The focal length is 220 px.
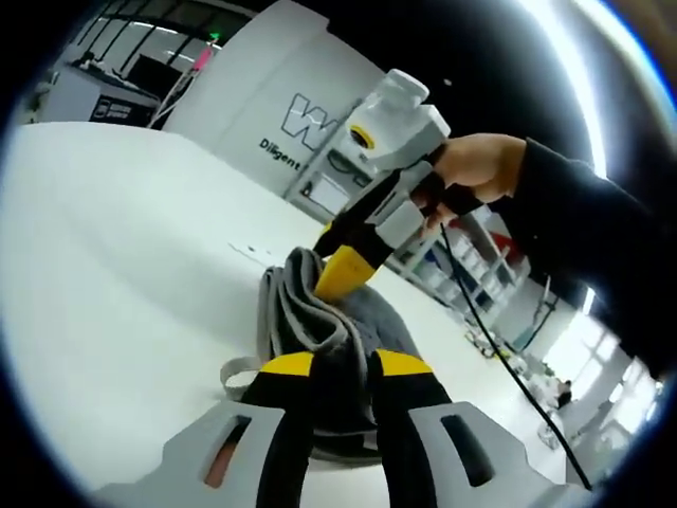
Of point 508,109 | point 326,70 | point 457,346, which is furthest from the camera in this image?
point 326,70

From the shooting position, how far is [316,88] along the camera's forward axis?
6.719 ft

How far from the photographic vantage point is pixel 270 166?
2.296 meters

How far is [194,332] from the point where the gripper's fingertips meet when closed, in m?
0.101

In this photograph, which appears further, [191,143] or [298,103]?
[298,103]

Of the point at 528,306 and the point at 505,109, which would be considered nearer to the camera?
the point at 505,109

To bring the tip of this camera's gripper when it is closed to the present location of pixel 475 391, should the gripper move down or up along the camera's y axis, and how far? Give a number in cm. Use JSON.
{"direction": "down", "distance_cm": 24.7}

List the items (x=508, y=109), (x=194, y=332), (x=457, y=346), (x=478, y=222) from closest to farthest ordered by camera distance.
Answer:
(x=194, y=332)
(x=457, y=346)
(x=508, y=109)
(x=478, y=222)

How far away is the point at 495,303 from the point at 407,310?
166.21 inches

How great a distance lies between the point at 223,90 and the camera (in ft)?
5.399

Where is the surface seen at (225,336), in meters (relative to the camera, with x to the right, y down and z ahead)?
(-0.087, 0.062, 0.145)

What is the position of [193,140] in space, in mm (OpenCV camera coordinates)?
(-1582, -1196, 1772)

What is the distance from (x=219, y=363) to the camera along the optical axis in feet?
0.393

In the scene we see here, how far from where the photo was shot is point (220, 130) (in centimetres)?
185.6

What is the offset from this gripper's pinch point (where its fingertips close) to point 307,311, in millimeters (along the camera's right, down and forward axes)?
(-21, -11, 21)

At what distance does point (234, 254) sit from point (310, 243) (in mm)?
289

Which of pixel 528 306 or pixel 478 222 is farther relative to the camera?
pixel 528 306

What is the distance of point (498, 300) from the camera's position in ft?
11.126

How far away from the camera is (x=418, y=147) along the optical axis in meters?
0.157

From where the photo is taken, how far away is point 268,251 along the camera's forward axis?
33.4 cm

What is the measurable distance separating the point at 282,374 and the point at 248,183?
738 millimetres

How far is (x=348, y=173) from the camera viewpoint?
2.553 m

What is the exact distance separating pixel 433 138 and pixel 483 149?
48 mm

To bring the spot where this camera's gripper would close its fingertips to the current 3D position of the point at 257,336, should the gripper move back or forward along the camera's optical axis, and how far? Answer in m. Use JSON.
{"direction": "forward", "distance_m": 0.044}

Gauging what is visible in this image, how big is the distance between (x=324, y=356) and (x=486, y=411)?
419mm

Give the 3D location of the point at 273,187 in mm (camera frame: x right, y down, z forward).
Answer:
(-781, -741, 2400)

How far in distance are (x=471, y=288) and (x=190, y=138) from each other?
460.2 centimetres
